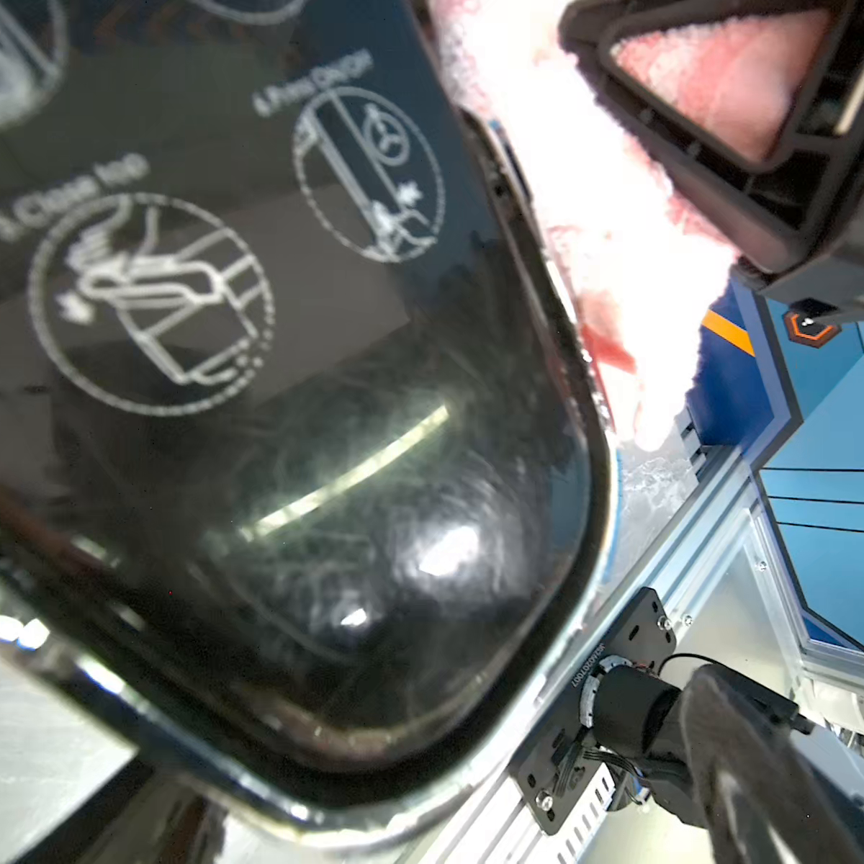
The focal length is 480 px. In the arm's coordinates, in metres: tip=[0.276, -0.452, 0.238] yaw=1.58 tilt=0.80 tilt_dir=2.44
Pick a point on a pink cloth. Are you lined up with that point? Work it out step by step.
Pink cloth: pixel (645, 259)
Where the gripper would land if it went straight down: (252, 555)
Error right in the picture ≈ 0.047 m
Error up in the picture ≈ 0.092 m
Picture right, in the arm's axes = (cos(yaw), sin(yaw)) = (cos(1.58), sin(1.58)) = (-0.009, 1.000)
Picture up, in the arm's axes = (-sin(yaw), cos(yaw)) = (-1.000, -0.009)
Move = error right * picture right + error up * picture up = 0.047 * (-0.009, 1.000) + 0.092 * (-1.000, -0.009) = (-0.092, 0.046) m
Target = tip + move = (0.276, -0.452) + (-0.092, 0.046) = (0.184, -0.406) m
Length of the move = sqrt((-0.092)^2 + 0.046^2) = 0.103 m
Lined up (within 0.02 m)? 0.103 >= 0.02, so no
